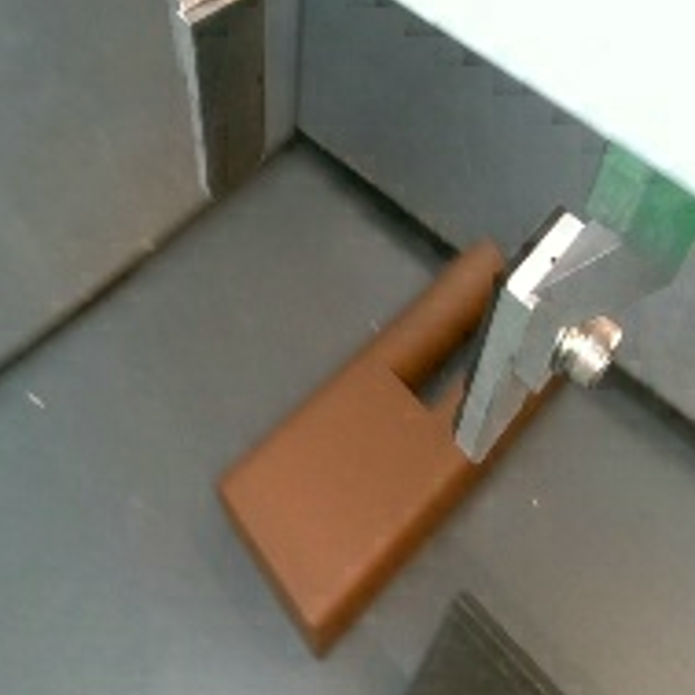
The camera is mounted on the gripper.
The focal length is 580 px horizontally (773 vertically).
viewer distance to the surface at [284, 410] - 25.4 cm
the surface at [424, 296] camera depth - 25.9 cm
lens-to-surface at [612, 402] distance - 25.7 cm
